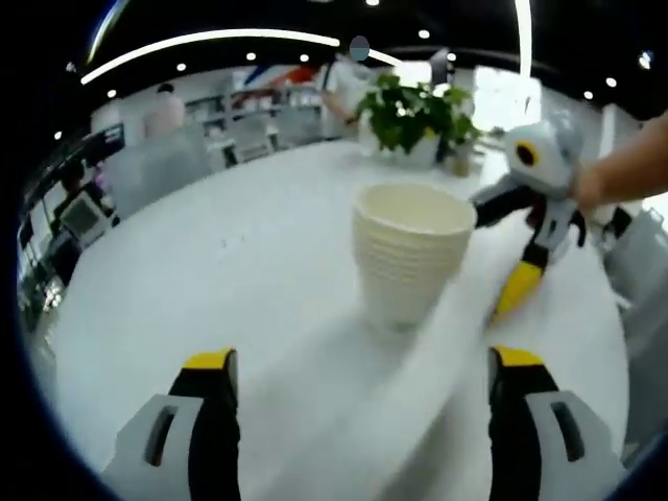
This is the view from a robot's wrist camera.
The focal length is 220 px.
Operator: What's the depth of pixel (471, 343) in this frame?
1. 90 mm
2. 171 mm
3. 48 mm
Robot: 2
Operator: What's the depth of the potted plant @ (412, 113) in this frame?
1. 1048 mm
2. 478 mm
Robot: 2
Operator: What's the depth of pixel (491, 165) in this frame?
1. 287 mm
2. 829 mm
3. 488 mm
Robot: 2
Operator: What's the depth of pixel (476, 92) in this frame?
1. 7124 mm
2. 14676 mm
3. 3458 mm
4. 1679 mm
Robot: 3
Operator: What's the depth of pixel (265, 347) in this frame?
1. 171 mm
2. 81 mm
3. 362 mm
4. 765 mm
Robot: 1
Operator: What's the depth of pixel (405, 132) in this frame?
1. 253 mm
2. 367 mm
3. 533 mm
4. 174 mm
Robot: 3
